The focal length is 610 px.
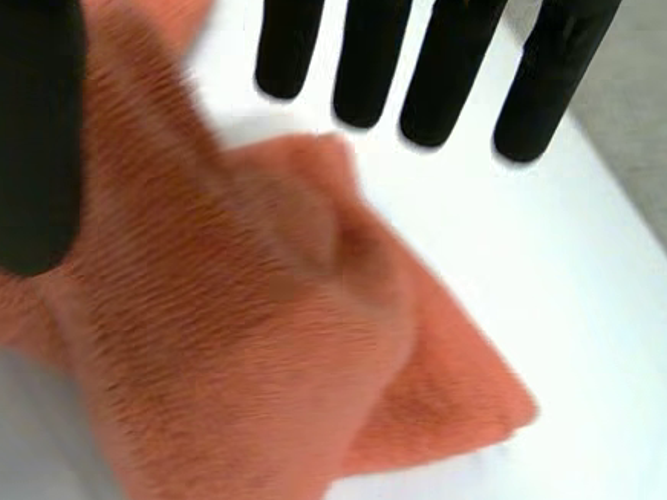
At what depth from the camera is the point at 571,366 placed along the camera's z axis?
0.35m

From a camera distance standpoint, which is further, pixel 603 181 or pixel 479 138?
pixel 603 181

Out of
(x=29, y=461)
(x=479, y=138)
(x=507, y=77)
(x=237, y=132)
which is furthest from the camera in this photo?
(x=507, y=77)

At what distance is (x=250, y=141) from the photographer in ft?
0.84

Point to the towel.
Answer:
(233,341)

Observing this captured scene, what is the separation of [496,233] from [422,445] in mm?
175

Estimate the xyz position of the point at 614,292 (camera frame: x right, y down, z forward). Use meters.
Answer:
(0.199, 0.030, 0.443)

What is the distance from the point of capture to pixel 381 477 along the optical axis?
22.4 cm

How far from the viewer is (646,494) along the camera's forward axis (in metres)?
0.34

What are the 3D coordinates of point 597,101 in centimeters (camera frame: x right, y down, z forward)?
(23.9, -13.5, 56.4)

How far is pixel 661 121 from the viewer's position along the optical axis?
1.778ft

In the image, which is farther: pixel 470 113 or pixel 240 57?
pixel 470 113

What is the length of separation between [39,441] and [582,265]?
1.224 feet

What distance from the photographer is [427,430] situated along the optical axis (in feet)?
0.74

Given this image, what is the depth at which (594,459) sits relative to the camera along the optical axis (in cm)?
32.3

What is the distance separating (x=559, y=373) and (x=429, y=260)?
0.339 feet

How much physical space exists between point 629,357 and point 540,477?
16.3cm

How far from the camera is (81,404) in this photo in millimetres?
164
